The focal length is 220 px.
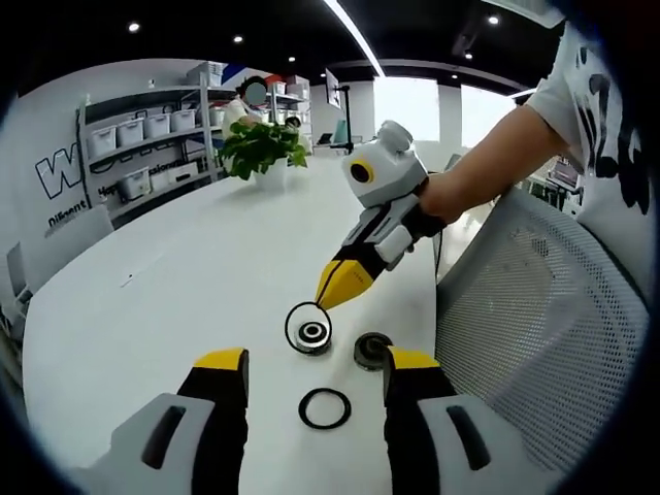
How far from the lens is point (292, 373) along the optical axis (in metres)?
0.202

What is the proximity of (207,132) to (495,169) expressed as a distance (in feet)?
8.522

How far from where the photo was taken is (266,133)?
0.730m

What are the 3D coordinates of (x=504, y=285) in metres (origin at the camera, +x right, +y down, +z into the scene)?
(0.207, 0.040, 0.188)

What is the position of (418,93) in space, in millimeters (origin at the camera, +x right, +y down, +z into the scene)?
(2157, -3698, 3808)

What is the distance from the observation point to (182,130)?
162.3cm

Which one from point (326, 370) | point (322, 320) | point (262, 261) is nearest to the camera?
point (326, 370)

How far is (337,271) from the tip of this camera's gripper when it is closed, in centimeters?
7.9

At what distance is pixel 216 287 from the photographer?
12.98 inches

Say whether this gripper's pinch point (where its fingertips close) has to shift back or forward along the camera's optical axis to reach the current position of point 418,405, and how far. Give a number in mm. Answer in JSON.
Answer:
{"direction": "back", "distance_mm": 60}

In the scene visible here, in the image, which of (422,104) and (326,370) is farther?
(422,104)

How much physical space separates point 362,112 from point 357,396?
5.493 meters

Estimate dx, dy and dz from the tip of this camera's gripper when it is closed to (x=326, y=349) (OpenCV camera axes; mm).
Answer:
(-3, 51, 111)

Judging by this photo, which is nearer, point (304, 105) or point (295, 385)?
point (295, 385)

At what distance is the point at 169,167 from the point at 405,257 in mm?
2891

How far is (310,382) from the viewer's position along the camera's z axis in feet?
0.634

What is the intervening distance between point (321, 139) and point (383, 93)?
371.8 cm

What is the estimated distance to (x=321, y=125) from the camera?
4.550 meters

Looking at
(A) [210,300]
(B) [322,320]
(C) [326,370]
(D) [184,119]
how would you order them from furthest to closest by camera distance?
(D) [184,119]
(A) [210,300]
(B) [322,320]
(C) [326,370]

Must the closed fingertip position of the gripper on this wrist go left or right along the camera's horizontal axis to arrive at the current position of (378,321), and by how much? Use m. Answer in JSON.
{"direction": "right", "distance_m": 0.063}

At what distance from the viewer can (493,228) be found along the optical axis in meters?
0.231

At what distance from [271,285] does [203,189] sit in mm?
1021

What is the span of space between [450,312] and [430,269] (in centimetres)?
9.4

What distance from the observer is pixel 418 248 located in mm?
407

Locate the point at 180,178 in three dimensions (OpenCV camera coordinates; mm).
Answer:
(-1628, -806, 1961)

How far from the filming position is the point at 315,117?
14.745 ft

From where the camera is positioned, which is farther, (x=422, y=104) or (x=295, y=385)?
(x=422, y=104)
